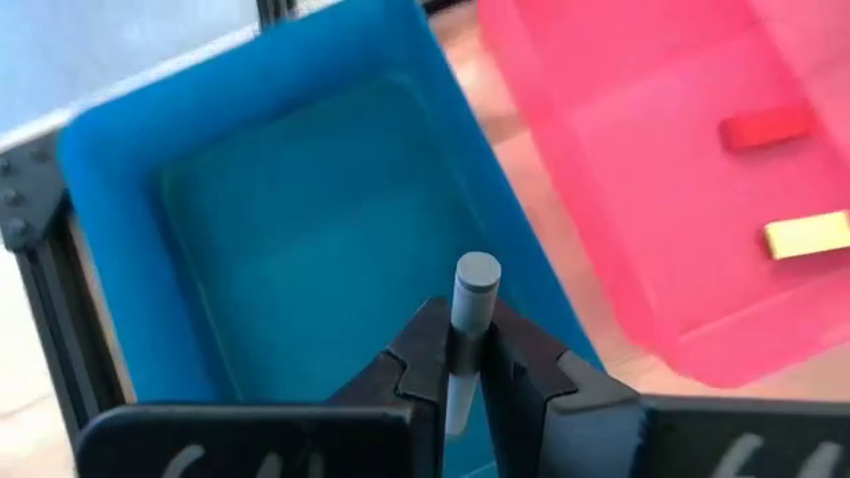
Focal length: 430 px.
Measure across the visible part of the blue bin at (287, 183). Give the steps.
Physical size ≈ 18.8 cm
Edge pixels: (107, 301), (501, 172)
Size in the image = √((501 - 107)² + (301 - 172)²) = 415 px
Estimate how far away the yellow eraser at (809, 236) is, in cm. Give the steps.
Physical size ≈ 2.0 cm
Edge pixels: (806, 218), (812, 253)
Size in the image = √((812 - 806)² + (253 - 218)²) = 36 px
Depth = focal length × physical size / size in the image = 430 × 2.0 / 36 = 23.9 cm
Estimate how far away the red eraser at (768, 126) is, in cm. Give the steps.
Physical size ≈ 5.3 cm
Edge pixels: (722, 135), (814, 119)
Size in the image = √((814 - 722)² + (135 - 119)²) = 93 px
Depth = focal length × physical size / size in the image = 430 × 5.3 / 93 = 24.5 cm
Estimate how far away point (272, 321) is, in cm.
24.9
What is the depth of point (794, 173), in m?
0.26
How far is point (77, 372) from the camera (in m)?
0.24
